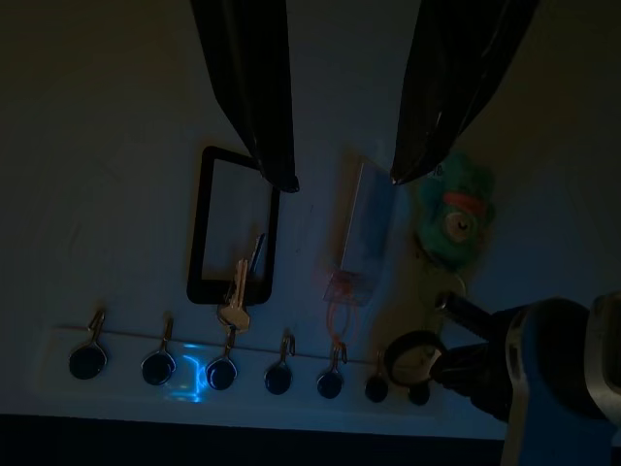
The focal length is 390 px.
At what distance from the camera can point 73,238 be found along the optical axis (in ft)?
0.835

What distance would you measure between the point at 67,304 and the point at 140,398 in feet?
0.260

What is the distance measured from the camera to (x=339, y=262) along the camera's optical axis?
325 mm

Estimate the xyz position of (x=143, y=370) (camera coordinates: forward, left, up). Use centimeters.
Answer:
(26.6, 11.2, -8.9)

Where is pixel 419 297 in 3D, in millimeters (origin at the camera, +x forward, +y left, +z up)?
(354, -100, -53)

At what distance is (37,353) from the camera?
0.245 meters

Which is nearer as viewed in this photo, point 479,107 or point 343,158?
point 479,107

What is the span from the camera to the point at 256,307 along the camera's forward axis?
0.985ft

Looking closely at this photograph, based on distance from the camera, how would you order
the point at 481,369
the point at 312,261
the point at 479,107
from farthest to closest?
the point at 312,261 → the point at 481,369 → the point at 479,107

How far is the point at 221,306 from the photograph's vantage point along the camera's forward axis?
283mm

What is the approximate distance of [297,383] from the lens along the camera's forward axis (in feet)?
1.014

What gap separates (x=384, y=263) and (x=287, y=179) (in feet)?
0.828

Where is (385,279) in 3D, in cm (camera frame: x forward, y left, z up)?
(34.2, -6.7, -3.5)

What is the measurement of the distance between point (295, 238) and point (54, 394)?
0.190 meters

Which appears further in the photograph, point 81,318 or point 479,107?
point 81,318

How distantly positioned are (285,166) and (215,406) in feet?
0.794

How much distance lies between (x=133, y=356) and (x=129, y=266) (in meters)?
0.061

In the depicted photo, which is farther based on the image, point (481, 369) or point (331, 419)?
point (331, 419)

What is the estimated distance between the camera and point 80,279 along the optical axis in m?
0.255

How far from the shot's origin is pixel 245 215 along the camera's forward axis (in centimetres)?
29.4

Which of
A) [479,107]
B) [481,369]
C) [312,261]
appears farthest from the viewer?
[312,261]

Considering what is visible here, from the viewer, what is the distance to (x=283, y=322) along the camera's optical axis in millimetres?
307

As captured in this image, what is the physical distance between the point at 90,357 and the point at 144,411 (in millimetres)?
51
